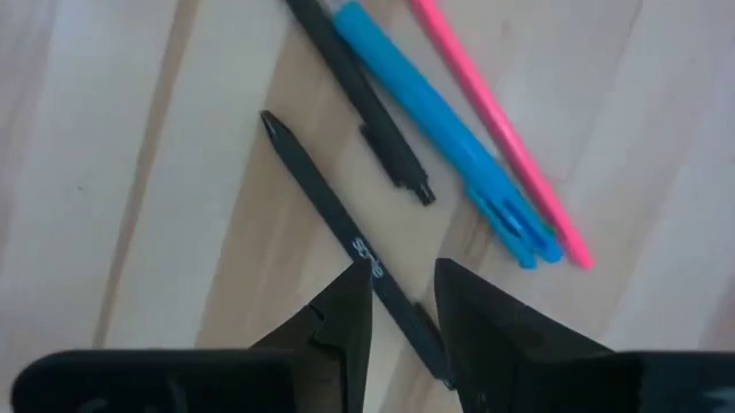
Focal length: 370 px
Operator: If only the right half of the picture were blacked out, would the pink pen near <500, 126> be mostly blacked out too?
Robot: yes
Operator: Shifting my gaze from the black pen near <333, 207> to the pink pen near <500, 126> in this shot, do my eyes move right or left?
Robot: right
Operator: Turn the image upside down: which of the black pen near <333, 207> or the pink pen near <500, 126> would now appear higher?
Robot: the black pen
